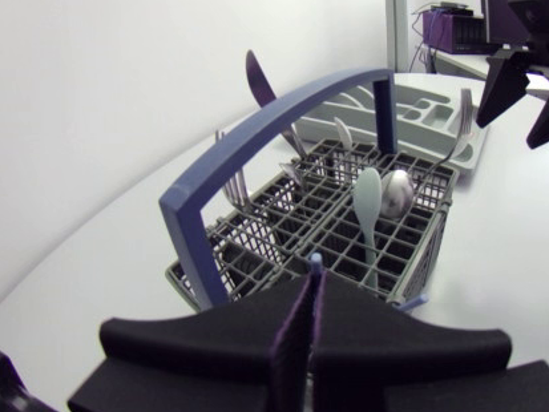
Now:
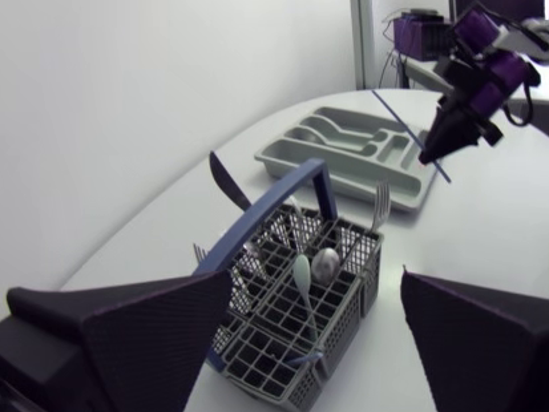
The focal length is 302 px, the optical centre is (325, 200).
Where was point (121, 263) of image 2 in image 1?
[121, 225]
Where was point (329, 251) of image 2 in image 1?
[398, 176]
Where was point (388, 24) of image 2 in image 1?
[418, 16]
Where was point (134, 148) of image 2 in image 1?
[151, 103]
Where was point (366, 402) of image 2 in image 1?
hidden
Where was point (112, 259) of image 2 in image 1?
[111, 221]
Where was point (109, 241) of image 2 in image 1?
[111, 203]
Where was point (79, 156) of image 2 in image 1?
[88, 103]
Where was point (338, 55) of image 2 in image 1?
[367, 42]
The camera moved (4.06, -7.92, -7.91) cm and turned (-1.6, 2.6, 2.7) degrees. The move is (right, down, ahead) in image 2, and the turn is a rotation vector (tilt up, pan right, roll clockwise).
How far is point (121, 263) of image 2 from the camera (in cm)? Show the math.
Same point in image 1: (121, 225)
Lens distortion: too large to triangulate
Depth by eye ≈ 49.9 cm
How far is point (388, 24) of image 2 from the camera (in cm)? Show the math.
Same point in image 1: (418, 16)
Lens distortion: too large to triangulate
Depth by eye ≈ 146.3 cm
